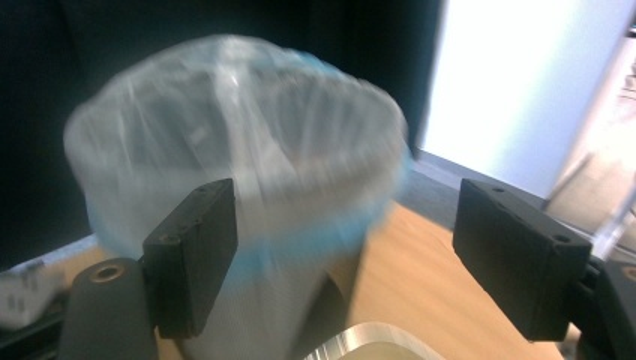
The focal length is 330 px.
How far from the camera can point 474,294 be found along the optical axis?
43.3 cm

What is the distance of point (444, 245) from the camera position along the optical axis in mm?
519
